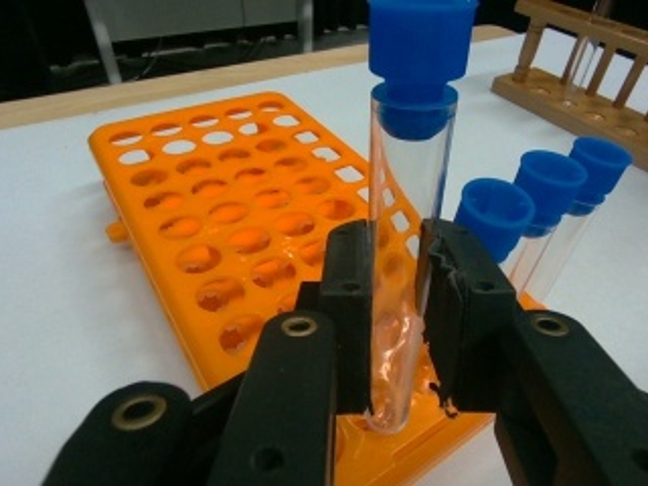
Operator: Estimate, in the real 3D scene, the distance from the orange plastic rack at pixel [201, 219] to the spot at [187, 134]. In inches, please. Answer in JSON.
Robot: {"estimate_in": 3.2}
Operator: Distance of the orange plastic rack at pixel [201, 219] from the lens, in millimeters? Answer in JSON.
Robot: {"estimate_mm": 204}
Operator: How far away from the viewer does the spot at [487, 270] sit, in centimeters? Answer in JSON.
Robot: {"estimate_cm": 7.7}
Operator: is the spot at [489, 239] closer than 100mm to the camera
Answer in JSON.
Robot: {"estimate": true}
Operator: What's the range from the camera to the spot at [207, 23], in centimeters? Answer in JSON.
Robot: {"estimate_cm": 164.9}
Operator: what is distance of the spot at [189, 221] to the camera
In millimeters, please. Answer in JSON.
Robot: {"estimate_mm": 204}
